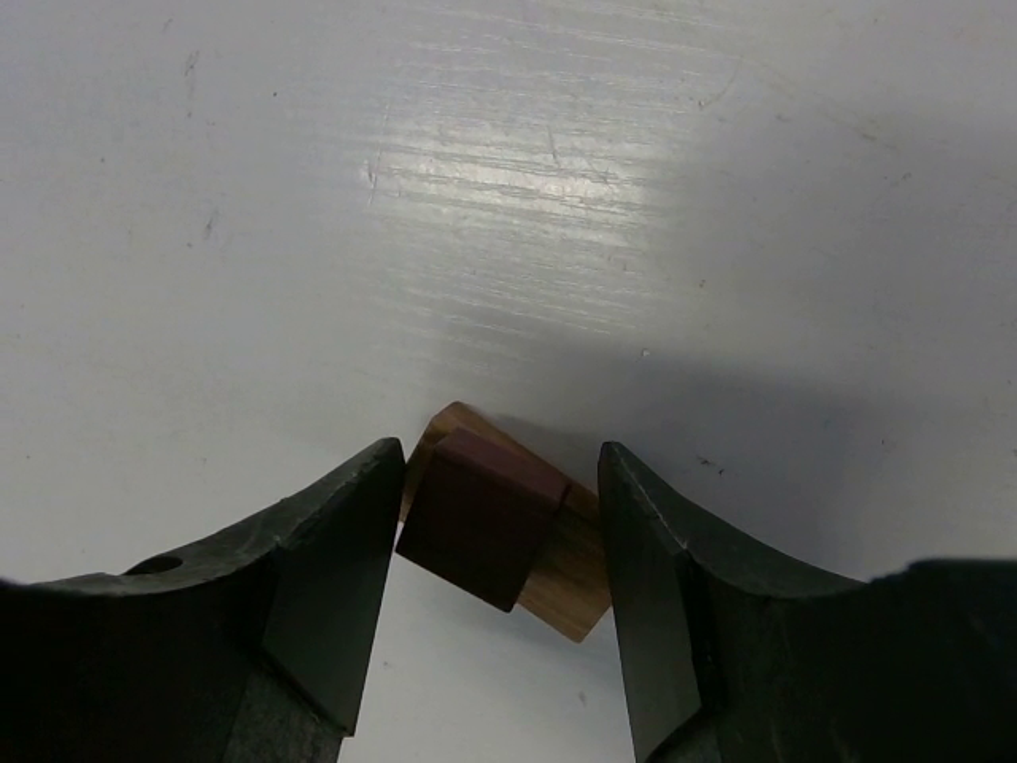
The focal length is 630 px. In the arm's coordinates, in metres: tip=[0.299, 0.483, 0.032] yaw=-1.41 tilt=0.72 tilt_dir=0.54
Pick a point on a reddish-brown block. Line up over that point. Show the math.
Reddish-brown block: at (485, 507)
Where the gripper would land: (498, 456)
Gap right in the picture ~ 0.003 m
Gap up in the picture ~ -0.006 m
Picture right, in the arm's axes = (cos(yaw), sin(yaw)) = (cos(-1.41), sin(-1.41)) = (0.160, -0.987)
Picture up, in the arm's axes = (-sin(yaw), cos(yaw)) = (0.987, 0.160)
Move = gap right * picture right + gap up * picture up = 0.003 * (0.160, -0.987) + (-0.006) * (0.987, 0.160) = (-0.005, -0.004) m
New position = tip + move = (0.299, 0.483) + (-0.005, -0.004) = (0.294, 0.479) m
Distance to move = sqrt((-0.005)**2 + (-0.004)**2) = 0.006 m
Lined up to begin with (within 0.02 m)? 0.006 < 0.02, so yes
